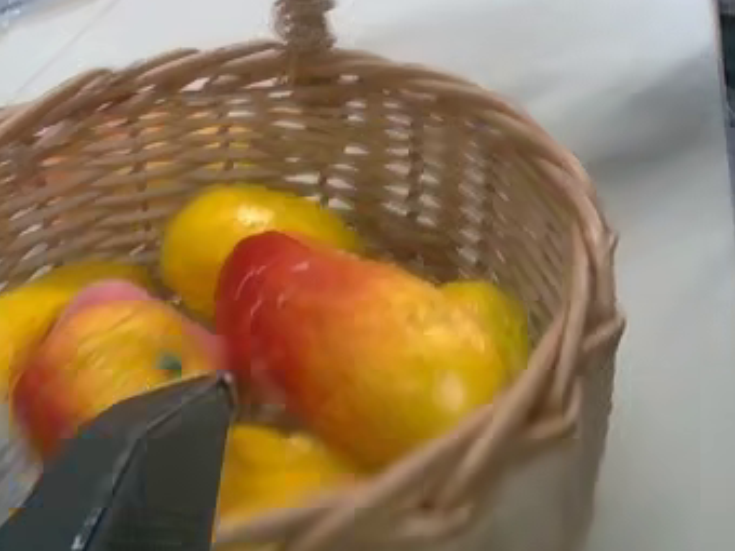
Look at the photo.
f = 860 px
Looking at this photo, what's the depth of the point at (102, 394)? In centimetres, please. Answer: 19.4 centimetres
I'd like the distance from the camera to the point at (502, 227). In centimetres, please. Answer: 28.2 centimetres
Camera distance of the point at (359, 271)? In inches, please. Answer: 8.7 inches
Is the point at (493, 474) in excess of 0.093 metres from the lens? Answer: Yes
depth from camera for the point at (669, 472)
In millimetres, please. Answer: 255 millimetres
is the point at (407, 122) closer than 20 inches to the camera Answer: Yes
